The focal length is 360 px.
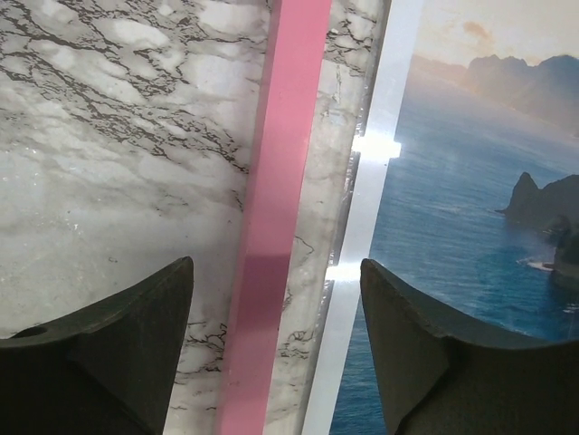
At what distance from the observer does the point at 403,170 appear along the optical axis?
185mm

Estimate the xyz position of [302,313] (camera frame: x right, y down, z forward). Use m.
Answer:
(0.005, 0.048, 0.187)

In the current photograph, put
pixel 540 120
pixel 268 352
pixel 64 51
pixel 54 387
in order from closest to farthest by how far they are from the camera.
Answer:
1. pixel 54 387
2. pixel 64 51
3. pixel 268 352
4. pixel 540 120

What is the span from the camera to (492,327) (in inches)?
3.11

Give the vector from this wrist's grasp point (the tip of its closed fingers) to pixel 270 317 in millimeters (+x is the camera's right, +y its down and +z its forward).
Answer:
(-4, 27, 20)

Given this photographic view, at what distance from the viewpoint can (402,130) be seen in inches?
7.12

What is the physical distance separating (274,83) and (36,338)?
0.404 feet

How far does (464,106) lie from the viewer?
18.9cm

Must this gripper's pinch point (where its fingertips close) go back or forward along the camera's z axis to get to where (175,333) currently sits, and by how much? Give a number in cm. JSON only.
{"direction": "back", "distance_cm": 2.3}

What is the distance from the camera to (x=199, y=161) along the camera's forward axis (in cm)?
15.8

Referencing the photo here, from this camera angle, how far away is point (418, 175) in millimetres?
188

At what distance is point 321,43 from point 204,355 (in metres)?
0.156

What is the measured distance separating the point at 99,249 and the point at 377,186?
5.27 inches

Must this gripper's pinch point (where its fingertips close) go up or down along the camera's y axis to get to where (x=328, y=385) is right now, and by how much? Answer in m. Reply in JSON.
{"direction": "down", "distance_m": 0.074}

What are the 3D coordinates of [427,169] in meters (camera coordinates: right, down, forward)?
(0.072, -0.028, 0.189)

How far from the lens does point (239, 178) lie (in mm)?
164

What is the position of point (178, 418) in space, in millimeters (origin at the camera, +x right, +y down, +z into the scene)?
(-57, 98, 176)

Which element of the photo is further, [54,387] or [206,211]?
[206,211]

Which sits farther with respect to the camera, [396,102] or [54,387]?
[396,102]

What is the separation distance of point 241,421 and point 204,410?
2.1 cm

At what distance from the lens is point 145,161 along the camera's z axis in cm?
15.1

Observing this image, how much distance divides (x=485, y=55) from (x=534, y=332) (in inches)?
7.16

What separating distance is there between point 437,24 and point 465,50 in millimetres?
21

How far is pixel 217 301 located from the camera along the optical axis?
172 mm

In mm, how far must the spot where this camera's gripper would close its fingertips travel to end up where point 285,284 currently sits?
22

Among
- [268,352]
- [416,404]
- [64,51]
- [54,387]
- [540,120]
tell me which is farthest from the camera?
[540,120]

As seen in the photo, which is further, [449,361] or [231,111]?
[231,111]
